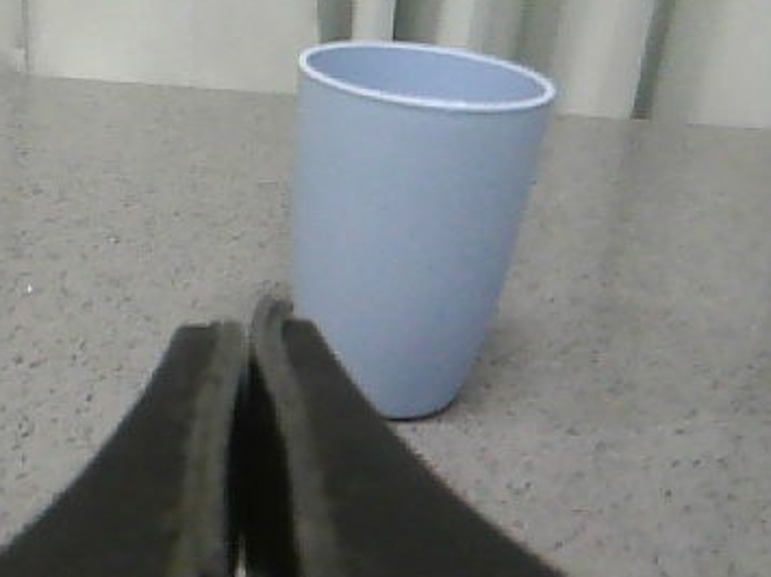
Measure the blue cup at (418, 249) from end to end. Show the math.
True size ~ 12.2 cm
Opposite edges: (410, 418), (429, 45)
Apparent size = sqrt((429 - 410)**2 + (418 - 45)**2) = 373 px
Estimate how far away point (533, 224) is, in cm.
51.1
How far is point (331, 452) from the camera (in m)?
0.088
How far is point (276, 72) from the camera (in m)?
0.697
